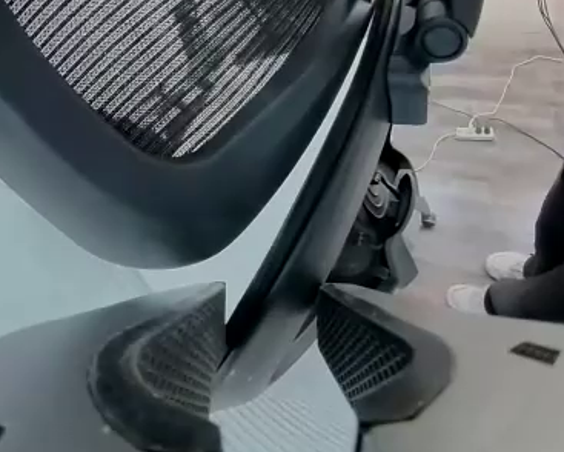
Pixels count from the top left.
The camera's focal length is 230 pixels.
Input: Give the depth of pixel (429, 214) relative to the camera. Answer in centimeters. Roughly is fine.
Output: About 89 centimeters.
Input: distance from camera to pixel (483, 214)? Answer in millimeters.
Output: About 799 millimeters.
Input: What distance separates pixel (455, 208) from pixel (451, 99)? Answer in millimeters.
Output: About 618 millimeters.
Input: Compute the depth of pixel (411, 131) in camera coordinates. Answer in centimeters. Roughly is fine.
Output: About 105 centimeters.
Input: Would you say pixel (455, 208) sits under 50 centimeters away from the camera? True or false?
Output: False.
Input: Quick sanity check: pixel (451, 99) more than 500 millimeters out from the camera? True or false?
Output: True.
